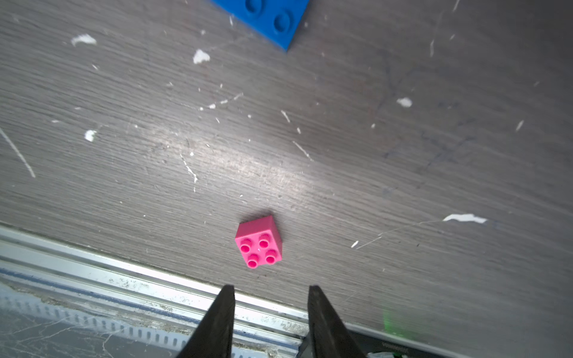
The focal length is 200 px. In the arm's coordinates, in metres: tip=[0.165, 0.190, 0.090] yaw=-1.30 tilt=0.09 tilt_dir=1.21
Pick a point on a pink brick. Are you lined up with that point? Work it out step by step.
Pink brick: at (259, 245)
Spot straight below the gripper: (287, 203)
Gap right in the picture ≈ -0.021 m
Gap up in the picture ≈ -0.023 m
Picture right, in the arm's axes = (cos(yaw), sin(yaw)) = (cos(-1.30), sin(-1.30)) = (0.267, -0.964)
Picture up, in the arm's axes = (-sin(yaw), cos(yaw)) = (0.964, 0.267)
Move = gap right · picture right + gap up · picture up = -0.021 · (0.267, -0.964) + (-0.023) · (0.964, 0.267) = (-0.028, 0.014) m
Target = tip + move = (0.165, 0.190) + (-0.028, 0.014) = (0.137, 0.204) m
Distance to move = √((-0.028)² + 0.014²) = 0.031 m
Lined up (within 0.02 m)? 0.031 ≥ 0.02, so no
